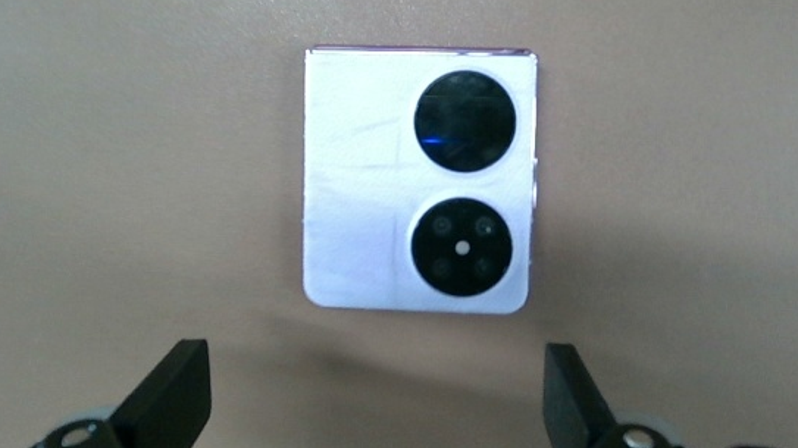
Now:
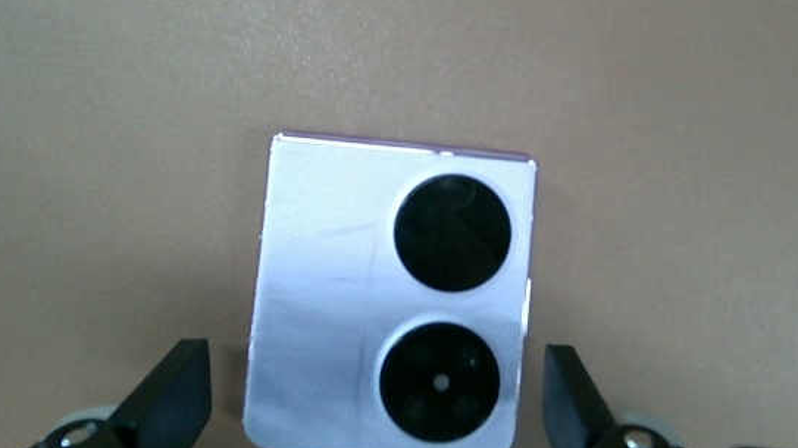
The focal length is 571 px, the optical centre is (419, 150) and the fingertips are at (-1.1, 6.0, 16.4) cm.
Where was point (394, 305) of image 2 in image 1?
[419, 186]
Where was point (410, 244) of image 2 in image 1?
[429, 134]
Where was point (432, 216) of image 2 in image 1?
[446, 109]
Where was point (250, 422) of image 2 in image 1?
[309, 286]
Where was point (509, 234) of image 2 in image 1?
[514, 119]
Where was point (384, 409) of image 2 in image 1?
[416, 271]
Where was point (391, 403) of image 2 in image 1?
[422, 266]
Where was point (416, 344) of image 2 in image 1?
[439, 217]
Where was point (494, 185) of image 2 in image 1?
[499, 78]
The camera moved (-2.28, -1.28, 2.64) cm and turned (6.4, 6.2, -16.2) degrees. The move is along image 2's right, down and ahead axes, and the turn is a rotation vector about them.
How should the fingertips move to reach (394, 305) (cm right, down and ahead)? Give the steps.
Same point in image 1: (419, 186)
Lens distortion: small
With the camera's turn undone = (419, 186) rotated by (-6.4, -6.2, 16.2) degrees = (338, 240)
Shift in y = 240 - 305 = -65 px
Pixels from centre = 240 - 150 = 90 px
Depth = (focal length · move down - pixels from centre · move ahead) / shift = (571 · (-1.28) - 90 · 2.64) / (-65) = (-730.88 - 237.6) / (-65) = -968.48 / (-65) = 14.9 cm
Right of the camera = (x - centre x) · depth / focal length = (394 - 419) · 14.9 / 571 = -0.7 cm
Down from the camera = (y - centre y) · depth / focal length = (305 - 150) · 14.9 / 571 = 4.0 cm
Offset = (right, down, depth) - fingertips = (-0.7, 4.0, 14.9) - (-1.1, 6.0, 16.4) = (0.4, -2.0, -1.5) cm
If I closed now, would that point be between the fingertips? no
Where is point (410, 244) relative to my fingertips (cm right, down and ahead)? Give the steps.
Same point in image 1: (429, 134)
Lens distortion: small
With the camera's turn undone = (429, 134) rotated by (-6.4, -6.2, 16.2) degrees = (363, 192)
Shift in y = 192 - 244 = -52 px
Pixels from centre = 192 - 150 = 42 px
Depth = (focal length · move down - pixels from centre · move ahead) / shift = (571 · (-1.28) - 42 · 2.64) / (-52) = (-730.88 - 110.88) / (-52) = -841.76 / (-52) = 16.2 cm
Right of the camera = (x - centre x) · depth / focal length = (410 - 419) · 16.2 / 571 = -0.3 cm
Down from the camera = (y - centre y) · depth / focal length = (244 - 150) · 16.2 / 571 = 2.7 cm
Offset = (right, down, depth) - fingertips = (-0.3, 2.7, 16.2) - (-1.1, 6.0, 16.4) = (0.8, -3.3, -0.2) cm
If I closed now, would that point be between the fingertips? no
